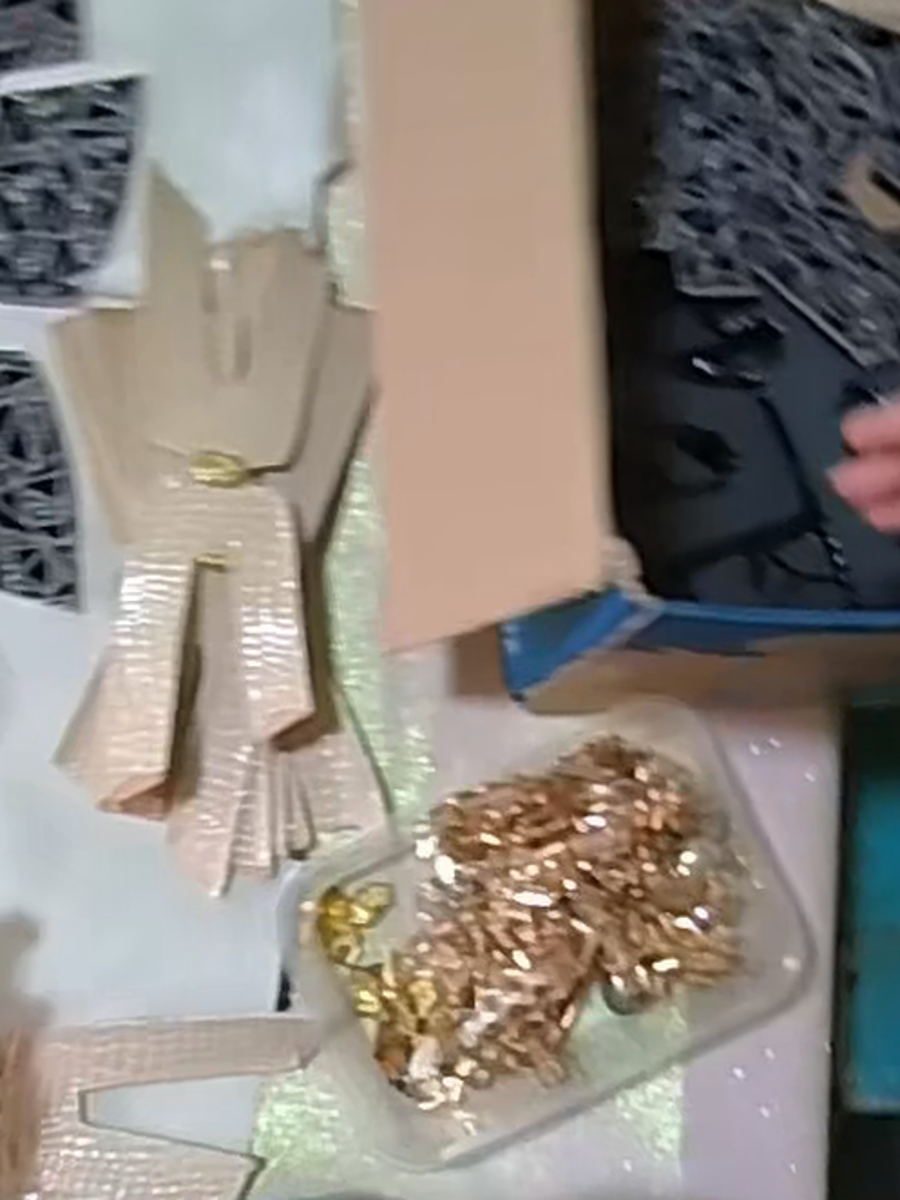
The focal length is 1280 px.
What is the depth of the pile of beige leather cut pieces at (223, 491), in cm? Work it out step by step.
Opposite edges: (185, 197), (214, 895)
Actual size: about 26.6 cm
Size in the image = sqrt((214 - 185)^2 + (895 - 197)^2) = 699 px
Distance from the camera = focal length * actual size / size in the image = 1280 * 26.6 / 699 = 48.7 cm
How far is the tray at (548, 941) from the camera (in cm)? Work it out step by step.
Opposite edges: (320, 1057), (765, 833)
Actual size: about 18.6 cm
Size in the image = sqrt((765 - 320)^2 + (1057 - 833)^2) = 498 px
Distance from the camera = focal length * actual size / size in the image = 1280 * 18.6 / 498 = 47.8 cm
